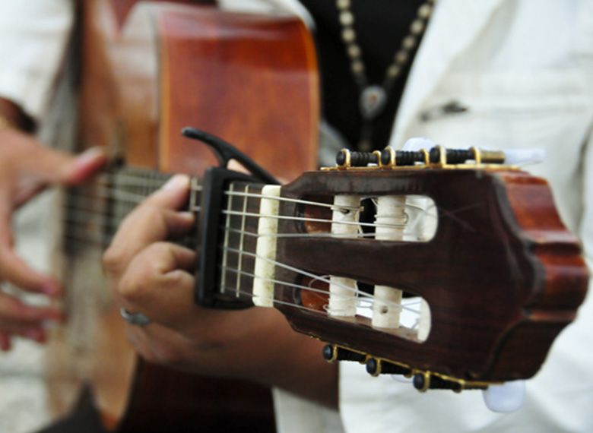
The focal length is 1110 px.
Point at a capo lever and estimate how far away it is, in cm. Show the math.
Location: (229, 153)
Opposite edges: (184, 128), (279, 184)
Size in the image = √((279 − 184)² + (184 − 128)²) = 110 px
Physical size ≈ 5.0 cm
Depth = focal length × physical size / size in the image = 1110 × 5.0 / 110 = 50.5 cm
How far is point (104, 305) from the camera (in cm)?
74.6
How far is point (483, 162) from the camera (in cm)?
37.7
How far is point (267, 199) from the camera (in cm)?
45.4
